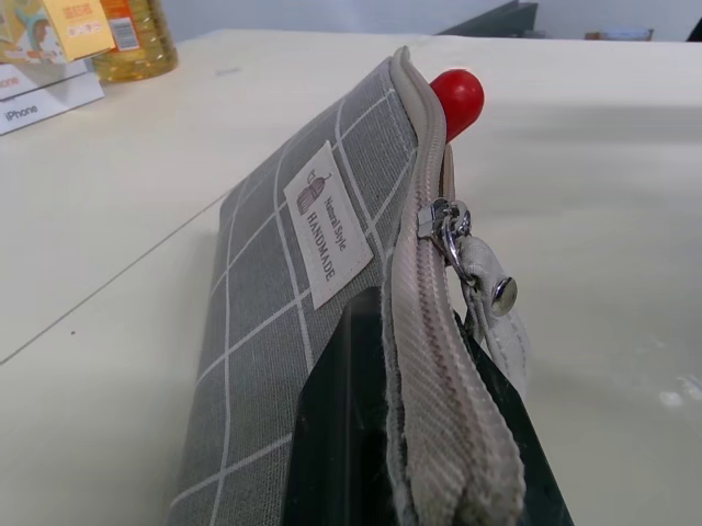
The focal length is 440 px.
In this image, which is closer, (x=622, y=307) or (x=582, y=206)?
(x=622, y=307)

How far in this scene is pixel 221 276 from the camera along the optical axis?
193 mm

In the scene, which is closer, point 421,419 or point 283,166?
point 421,419

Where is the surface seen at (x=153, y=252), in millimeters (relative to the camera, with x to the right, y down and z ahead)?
(-113, -7, 249)

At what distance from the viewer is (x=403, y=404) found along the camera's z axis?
64 millimetres

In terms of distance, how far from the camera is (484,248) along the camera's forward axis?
0.274 ft

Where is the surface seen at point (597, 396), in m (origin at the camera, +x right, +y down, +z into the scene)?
(0.087, 0.046, 0.152)

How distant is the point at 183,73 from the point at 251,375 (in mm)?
543

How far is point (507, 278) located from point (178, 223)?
0.234 m

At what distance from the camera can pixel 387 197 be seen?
0.380ft

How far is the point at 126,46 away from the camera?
20.69 inches

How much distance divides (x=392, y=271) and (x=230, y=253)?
13.0cm

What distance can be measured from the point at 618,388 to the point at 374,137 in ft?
0.405

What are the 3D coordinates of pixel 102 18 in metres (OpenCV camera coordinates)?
(-0.250, -0.252, 0.435)

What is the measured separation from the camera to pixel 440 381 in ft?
0.204

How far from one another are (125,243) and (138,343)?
9.1 centimetres

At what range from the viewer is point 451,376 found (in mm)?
62

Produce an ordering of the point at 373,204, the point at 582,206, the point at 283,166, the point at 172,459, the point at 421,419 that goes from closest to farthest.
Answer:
the point at 421,419, the point at 373,204, the point at 172,459, the point at 283,166, the point at 582,206

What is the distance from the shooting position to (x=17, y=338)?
8.00 inches

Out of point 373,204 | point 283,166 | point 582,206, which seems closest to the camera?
point 373,204

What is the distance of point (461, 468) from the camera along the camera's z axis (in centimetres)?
5.6

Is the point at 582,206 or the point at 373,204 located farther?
the point at 582,206

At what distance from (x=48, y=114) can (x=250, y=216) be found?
0.420 m
